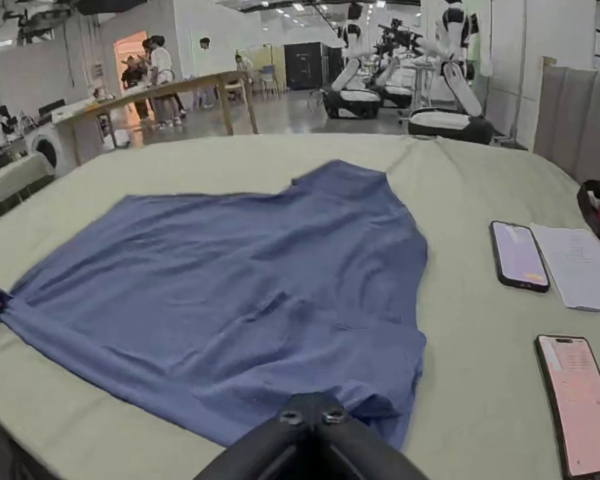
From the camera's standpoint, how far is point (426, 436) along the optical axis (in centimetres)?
19.1

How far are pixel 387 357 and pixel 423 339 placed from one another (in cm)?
4.6

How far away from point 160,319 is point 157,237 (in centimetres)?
20.3

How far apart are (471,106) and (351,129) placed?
138.9 cm

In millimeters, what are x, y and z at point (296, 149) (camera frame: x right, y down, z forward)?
(-14, -279, 903)

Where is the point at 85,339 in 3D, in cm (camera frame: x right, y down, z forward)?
(-26.2, 11.2, 29.2)

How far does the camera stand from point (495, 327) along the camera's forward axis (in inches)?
10.89

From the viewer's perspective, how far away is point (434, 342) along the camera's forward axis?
10.71 inches

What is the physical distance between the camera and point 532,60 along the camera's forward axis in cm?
200.5

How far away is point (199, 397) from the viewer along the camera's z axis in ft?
0.77

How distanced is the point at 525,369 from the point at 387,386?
0.15 meters

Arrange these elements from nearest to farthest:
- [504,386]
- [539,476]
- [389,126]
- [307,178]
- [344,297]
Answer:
1. [539,476]
2. [504,386]
3. [344,297]
4. [307,178]
5. [389,126]

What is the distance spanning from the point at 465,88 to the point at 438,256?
2.35m

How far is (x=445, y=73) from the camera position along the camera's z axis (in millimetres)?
2016

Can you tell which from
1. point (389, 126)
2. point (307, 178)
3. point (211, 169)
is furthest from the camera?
point (389, 126)

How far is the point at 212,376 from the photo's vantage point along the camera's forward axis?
25.5 cm

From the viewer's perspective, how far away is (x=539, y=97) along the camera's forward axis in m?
0.77

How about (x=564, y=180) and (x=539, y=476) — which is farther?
(x=564, y=180)

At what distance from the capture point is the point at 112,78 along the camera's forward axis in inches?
240.39

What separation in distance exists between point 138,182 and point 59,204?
0.31 meters

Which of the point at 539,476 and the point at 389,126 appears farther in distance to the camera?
the point at 389,126

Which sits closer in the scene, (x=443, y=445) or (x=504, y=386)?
(x=443, y=445)

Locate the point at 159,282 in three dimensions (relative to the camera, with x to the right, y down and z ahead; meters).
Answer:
(-0.195, 0.055, 0.385)
